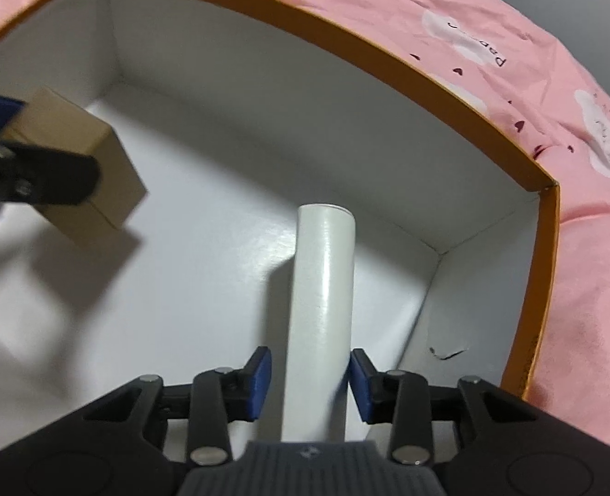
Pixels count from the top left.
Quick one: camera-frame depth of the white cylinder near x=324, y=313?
~12.7 centimetres.
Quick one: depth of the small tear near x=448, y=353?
~16.8 centimetres.
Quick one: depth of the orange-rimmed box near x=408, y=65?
~14.4 centimetres.
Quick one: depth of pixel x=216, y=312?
~19.4 centimetres.
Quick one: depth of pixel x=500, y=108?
~26.4 centimetres.
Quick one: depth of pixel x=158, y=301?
~18.7 centimetres.
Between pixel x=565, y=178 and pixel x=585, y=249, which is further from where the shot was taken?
Pixel x=565, y=178.
